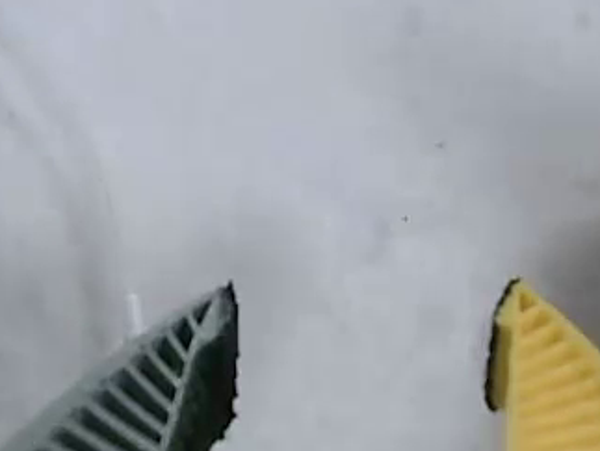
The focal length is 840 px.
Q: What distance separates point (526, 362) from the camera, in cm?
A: 11.7
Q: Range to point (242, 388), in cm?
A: 18.8
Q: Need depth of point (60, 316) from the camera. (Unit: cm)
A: 19.3
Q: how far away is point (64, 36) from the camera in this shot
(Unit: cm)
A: 22.1
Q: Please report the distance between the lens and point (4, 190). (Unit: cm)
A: 20.5
